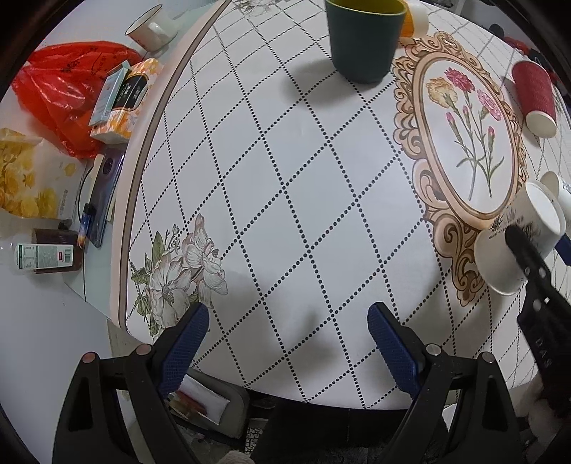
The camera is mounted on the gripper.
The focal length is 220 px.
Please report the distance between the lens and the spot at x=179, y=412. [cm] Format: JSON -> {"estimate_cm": 50.7}
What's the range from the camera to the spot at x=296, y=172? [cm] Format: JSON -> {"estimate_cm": 20.1}
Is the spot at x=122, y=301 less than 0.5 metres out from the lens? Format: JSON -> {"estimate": true}
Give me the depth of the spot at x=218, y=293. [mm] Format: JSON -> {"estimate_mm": 215}
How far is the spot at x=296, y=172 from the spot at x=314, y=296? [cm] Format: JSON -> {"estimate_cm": 11.7}
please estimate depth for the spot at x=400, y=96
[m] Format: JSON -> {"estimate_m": 0.178}
